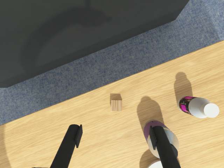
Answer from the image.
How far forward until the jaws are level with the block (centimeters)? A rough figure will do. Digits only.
23
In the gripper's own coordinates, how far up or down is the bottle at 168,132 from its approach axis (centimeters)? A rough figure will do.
down by 12
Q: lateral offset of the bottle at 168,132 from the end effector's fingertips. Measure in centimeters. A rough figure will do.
right by 12
